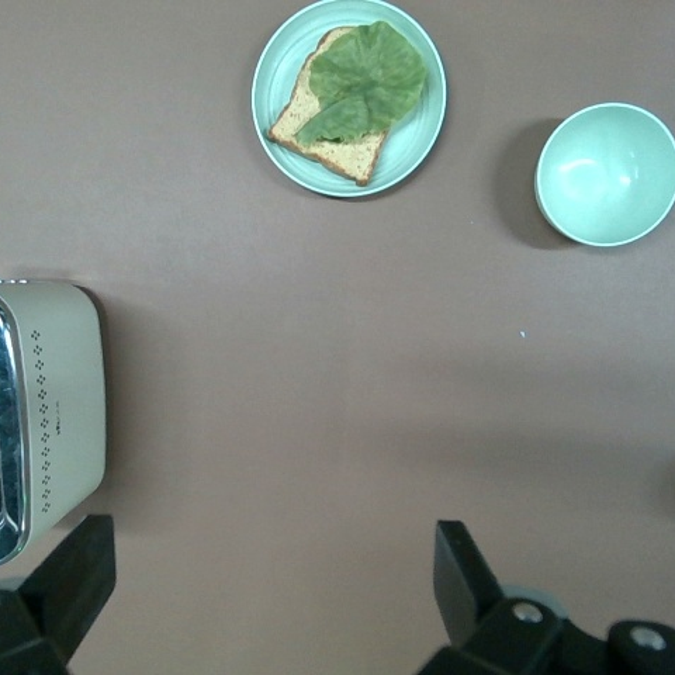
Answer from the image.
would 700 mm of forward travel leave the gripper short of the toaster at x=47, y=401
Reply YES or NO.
NO

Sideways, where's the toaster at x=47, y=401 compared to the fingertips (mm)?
Should be 227 mm left.

